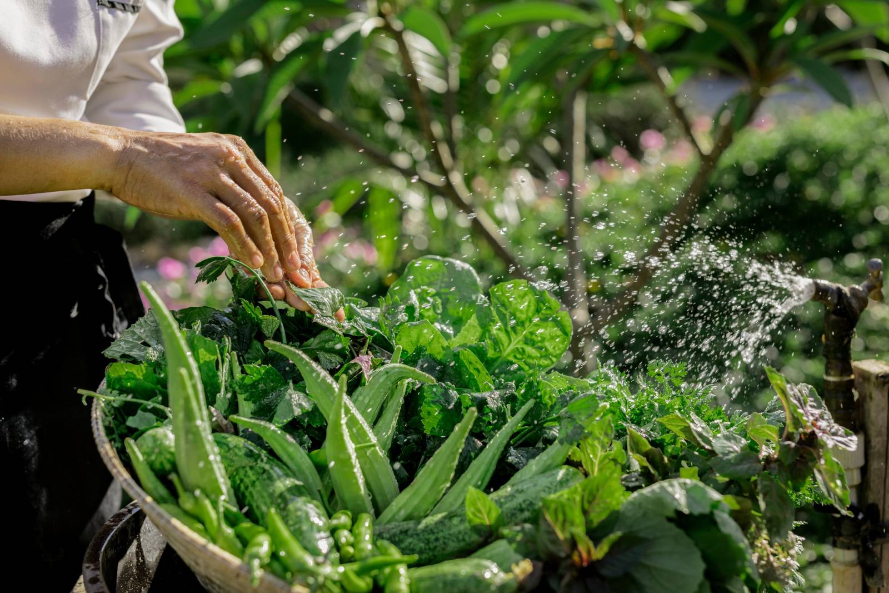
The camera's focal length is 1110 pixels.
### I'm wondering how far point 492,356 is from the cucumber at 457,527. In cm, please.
22.5 centimetres

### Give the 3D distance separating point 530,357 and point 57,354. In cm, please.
46.0 centimetres

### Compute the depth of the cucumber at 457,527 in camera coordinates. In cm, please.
79.4 centimetres

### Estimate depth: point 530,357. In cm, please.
98.7 centimetres

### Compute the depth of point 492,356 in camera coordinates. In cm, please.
98.6 centimetres

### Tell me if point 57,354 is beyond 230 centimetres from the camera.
no

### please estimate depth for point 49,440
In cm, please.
107.0 centimetres

